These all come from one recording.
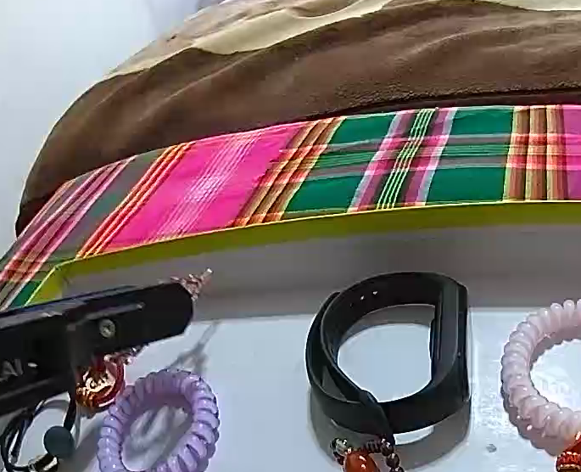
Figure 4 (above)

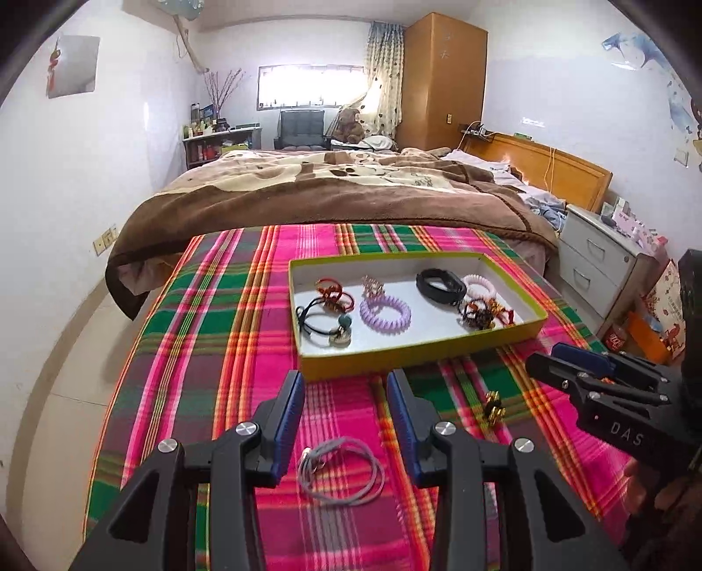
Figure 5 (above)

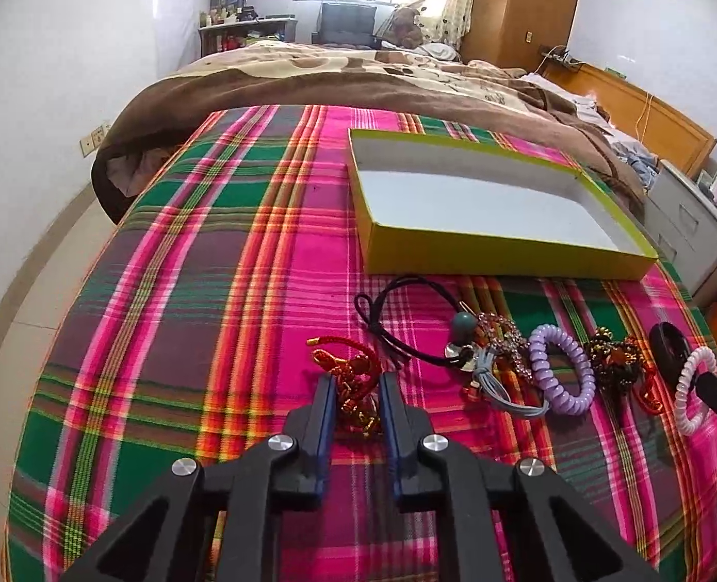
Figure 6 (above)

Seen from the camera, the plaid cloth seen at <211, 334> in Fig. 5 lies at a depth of 24.9 cm.
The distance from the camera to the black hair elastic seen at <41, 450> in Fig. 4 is 19.9 cm.
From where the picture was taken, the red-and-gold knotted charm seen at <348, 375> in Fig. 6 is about 12.3 cm away.
